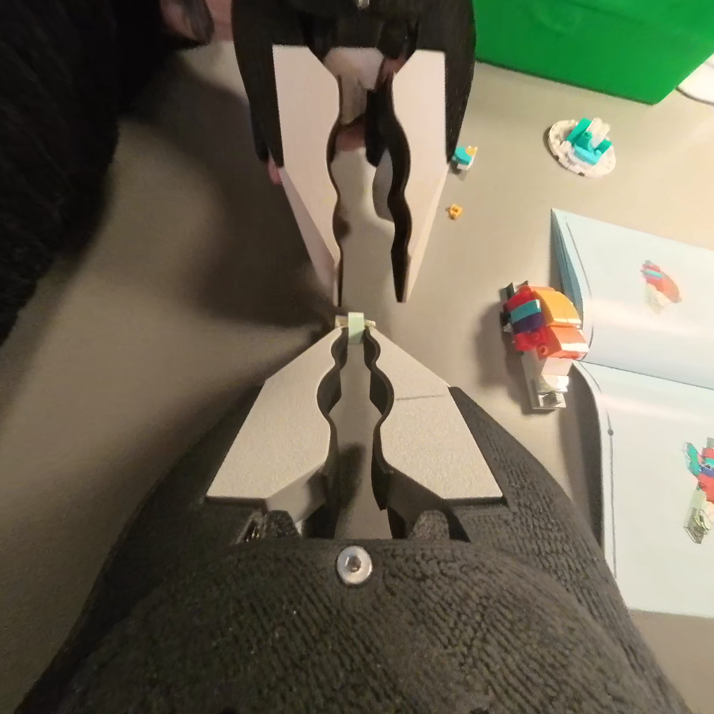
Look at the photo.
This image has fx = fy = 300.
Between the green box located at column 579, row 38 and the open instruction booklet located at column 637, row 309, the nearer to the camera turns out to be the open instruction booklet.
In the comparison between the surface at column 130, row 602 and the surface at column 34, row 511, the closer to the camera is the surface at column 130, row 602.
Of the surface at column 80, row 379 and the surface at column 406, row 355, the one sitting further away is the surface at column 80, row 379.
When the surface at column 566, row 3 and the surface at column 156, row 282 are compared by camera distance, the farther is the surface at column 566, row 3.
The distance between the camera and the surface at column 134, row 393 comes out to 138 mm.
